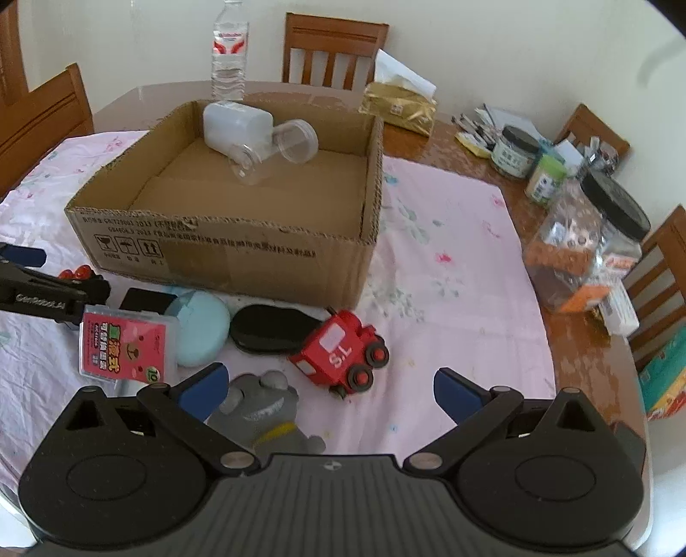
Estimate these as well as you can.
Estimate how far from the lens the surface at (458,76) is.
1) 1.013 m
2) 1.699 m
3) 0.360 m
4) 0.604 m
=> 1
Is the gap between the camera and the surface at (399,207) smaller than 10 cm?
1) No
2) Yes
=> 1
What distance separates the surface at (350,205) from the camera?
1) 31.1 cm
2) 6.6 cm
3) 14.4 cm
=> 1
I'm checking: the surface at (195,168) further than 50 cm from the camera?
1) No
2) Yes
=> 1
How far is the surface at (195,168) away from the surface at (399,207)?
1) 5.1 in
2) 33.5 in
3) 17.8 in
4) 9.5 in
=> 4
